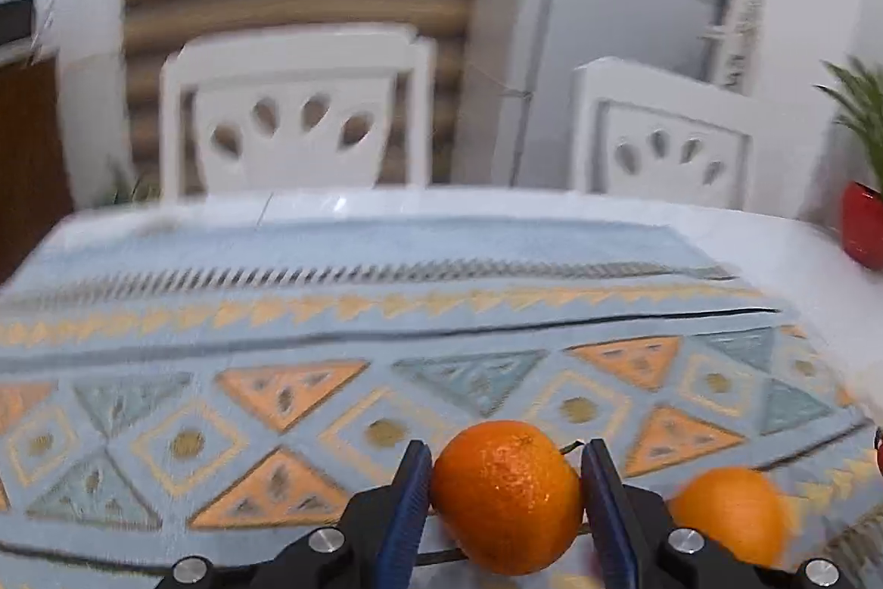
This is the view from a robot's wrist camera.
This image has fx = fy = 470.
- the mandarin located at (507, 495) - width: 3.6 cm
- the mandarin located at (507, 495) depth estimate: 10.8 cm
